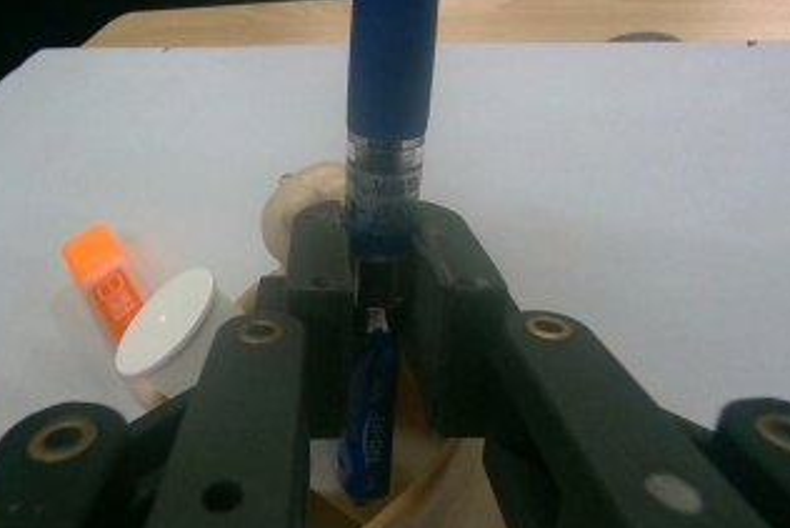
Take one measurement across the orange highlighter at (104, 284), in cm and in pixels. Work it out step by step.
Physical size ~ 2.4 cm
Edges: (87, 295), (132, 268)
Size in the image = sqrt((132 - 87)**2 + (295 - 268)**2) = 52 px
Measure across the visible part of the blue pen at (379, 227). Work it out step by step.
Physical size ~ 1.0 cm
Edges: (345, 225), (413, 229)
Size in the image = sqrt((413 - 345)**2 + (229 - 225)**2) = 68 px
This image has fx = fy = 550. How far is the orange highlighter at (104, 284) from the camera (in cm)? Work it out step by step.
Depth = focal length * physical size / size in the image = 550 * 2.4 / 52 = 25.4 cm
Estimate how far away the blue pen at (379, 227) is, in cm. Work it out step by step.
Depth = focal length * physical size / size in the image = 550 * 1.0 / 68 = 8.1 cm
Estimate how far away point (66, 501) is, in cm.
4.2
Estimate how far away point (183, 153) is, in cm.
34.1
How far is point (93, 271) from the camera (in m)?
0.260
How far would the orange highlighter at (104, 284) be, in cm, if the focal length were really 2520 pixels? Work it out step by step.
Depth = focal length * physical size / size in the image = 2520 * 2.4 / 52 = 116.3 cm
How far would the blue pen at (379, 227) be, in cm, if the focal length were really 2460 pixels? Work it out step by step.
Depth = focal length * physical size / size in the image = 2460 * 1.0 / 68 = 36.2 cm
